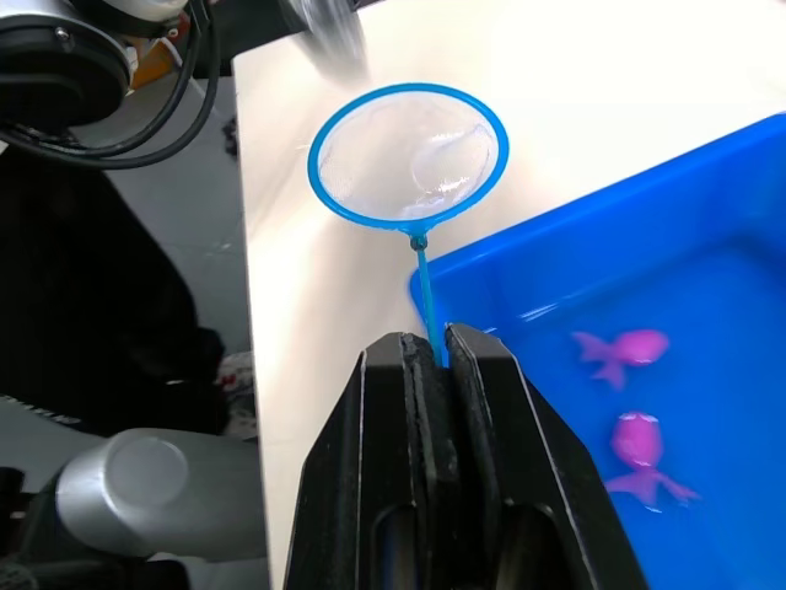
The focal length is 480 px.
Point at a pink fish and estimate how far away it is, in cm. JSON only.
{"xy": [636, 349], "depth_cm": 22.6}
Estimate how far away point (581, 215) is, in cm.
21.3
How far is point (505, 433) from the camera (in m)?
0.06
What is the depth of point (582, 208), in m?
0.21
